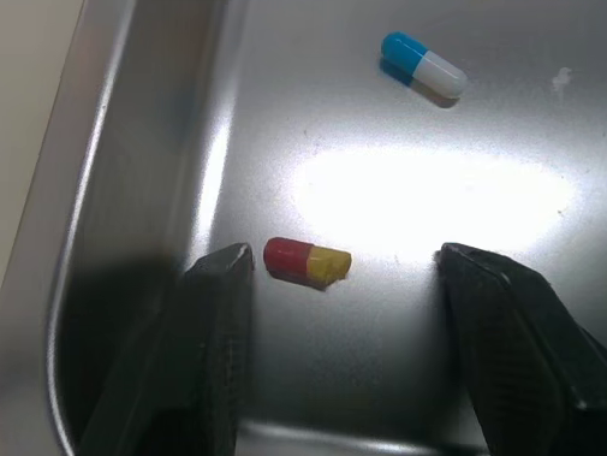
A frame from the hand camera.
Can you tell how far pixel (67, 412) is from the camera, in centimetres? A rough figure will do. 7 cm.
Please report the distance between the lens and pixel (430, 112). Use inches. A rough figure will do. The depth is 4 in.
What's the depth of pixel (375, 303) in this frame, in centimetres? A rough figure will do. 10 cm from the camera.
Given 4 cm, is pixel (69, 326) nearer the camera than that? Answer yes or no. no
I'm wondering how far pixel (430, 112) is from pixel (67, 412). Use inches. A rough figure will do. Estimated: 4 in.
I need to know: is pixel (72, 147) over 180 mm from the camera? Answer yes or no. no
